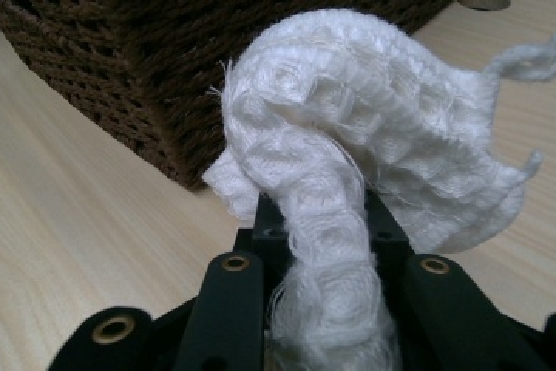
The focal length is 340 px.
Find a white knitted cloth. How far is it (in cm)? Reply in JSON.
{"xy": [351, 112], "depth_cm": 8.0}
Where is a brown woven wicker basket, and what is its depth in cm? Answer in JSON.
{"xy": [128, 54], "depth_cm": 14.1}
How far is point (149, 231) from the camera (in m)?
0.189
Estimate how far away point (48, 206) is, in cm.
20.5
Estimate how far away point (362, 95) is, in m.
0.078
